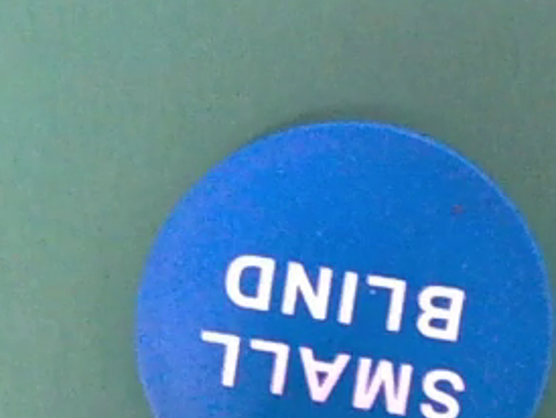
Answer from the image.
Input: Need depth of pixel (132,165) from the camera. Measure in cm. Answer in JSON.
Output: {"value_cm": 9.7}
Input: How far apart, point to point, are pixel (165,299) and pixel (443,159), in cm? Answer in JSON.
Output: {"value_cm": 3.5}
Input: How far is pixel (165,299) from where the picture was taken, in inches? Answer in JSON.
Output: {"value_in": 3.6}
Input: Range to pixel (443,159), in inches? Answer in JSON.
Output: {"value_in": 3.5}
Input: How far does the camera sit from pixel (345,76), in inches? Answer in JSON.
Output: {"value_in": 3.7}
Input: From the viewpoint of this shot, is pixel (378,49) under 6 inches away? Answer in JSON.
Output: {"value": true}
